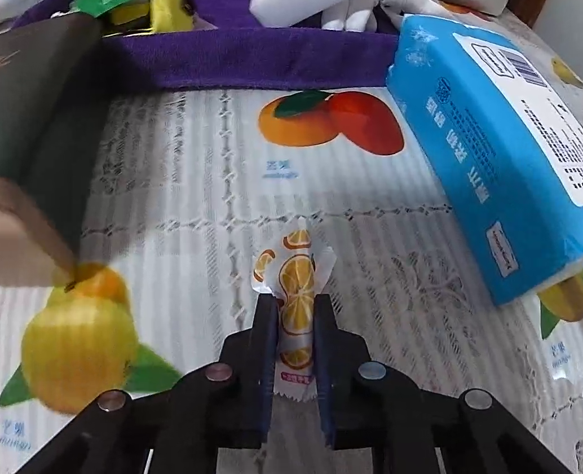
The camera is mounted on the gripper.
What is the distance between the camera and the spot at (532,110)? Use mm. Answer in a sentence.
The estimated depth of the spot at (532,110) from the camera is 128mm.
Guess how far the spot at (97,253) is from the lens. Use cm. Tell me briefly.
Measured from the camera, the spot at (97,253) is 13cm away.
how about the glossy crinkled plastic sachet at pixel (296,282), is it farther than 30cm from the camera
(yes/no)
No
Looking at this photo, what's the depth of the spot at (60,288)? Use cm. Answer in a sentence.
Seen from the camera, the spot at (60,288) lies at a depth of 12cm.
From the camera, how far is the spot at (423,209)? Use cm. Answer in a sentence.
The spot at (423,209) has a depth from the camera of 17cm.
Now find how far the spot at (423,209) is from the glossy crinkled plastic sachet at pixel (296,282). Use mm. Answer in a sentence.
The vector from the glossy crinkled plastic sachet at pixel (296,282) to the spot at (423,209) has a length of 86mm.
